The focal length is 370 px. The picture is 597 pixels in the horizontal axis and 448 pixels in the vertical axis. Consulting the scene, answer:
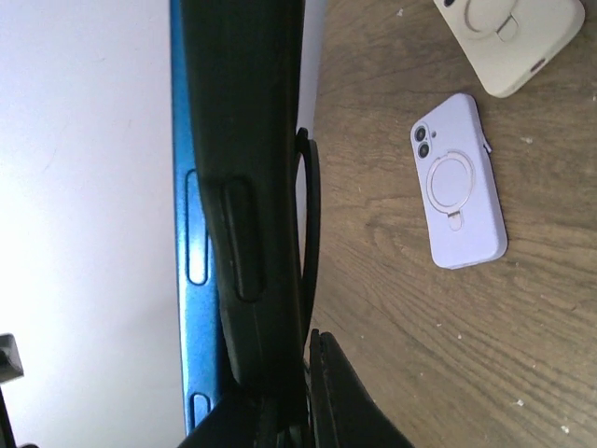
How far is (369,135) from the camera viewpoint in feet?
1.560

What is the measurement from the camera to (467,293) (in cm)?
32.8

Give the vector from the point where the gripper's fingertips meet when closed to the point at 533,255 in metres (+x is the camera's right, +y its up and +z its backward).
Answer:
(0.177, 0.011, -0.177)

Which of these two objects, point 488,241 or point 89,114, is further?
point 89,114

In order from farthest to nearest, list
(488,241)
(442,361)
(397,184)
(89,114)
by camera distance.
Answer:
(89,114), (397,184), (442,361), (488,241)

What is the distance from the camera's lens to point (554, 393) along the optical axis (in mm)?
257

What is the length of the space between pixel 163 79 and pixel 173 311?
1.351 ft

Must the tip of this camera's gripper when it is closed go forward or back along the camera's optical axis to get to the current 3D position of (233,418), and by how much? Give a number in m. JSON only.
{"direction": "back", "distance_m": 0.040}

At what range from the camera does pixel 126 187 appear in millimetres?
605

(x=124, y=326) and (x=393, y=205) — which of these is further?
(x=124, y=326)

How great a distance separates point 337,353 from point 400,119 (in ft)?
1.268

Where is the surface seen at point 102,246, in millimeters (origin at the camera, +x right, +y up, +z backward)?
(-330, -39, -613)

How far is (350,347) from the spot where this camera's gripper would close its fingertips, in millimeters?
450

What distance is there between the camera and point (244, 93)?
4.2 centimetres

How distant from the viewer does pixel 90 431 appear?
26.75 inches

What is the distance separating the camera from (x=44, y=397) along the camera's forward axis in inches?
24.92

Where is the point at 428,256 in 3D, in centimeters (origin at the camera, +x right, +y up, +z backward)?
(13.6, -3.3, -37.4)

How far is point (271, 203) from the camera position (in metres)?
0.047

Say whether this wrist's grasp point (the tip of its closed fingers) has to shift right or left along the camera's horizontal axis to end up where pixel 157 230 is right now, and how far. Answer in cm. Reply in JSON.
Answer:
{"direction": "left", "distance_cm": 24.8}

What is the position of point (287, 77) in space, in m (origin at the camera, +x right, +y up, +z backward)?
(-0.001, 0.017, -0.042)

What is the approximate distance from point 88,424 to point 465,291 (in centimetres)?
71.6

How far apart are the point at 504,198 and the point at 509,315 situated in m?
0.095

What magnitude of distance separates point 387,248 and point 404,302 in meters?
0.067

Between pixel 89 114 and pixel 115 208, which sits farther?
pixel 115 208

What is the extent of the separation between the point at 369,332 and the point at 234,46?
18.56 inches

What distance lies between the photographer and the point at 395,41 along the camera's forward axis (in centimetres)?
42.6

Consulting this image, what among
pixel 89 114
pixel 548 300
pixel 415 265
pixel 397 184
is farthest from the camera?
pixel 89 114
